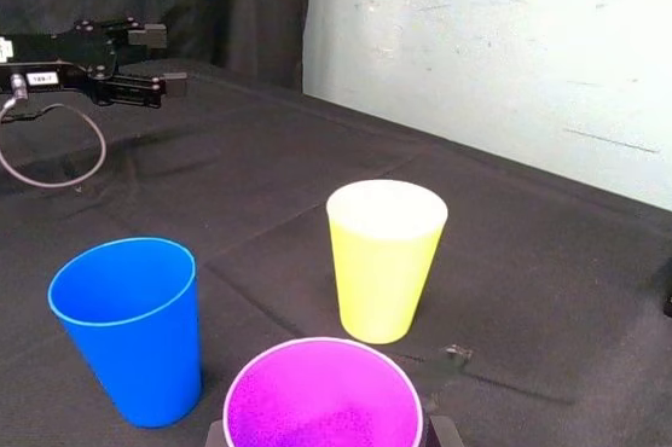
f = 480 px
### Give me the width of the yellow-green cup at column 386, row 222, please. No need to be exact.
approximately 5 cm

### Measure the yellow-green cup at column 386, row 222 to the blue cup at column 122, row 300, straight line. No need to be exact.
approximately 16 cm

### Let me know whether the blue cup at column 122, row 300 exceeds 3 cm in width. Write 1 for yes and 0 for no.
1

### Which lies at the greater depth: the purple cup at column 324, row 414 or the yellow-green cup at column 386, row 222?
the yellow-green cup

### Looking at this picture, how long is the blue cup at column 122, row 300? No need to be exact.
approximately 9 cm

### Along its longest axis, how long is the yellow-green cup at column 386, row 222? No need to be exact.
approximately 9 cm

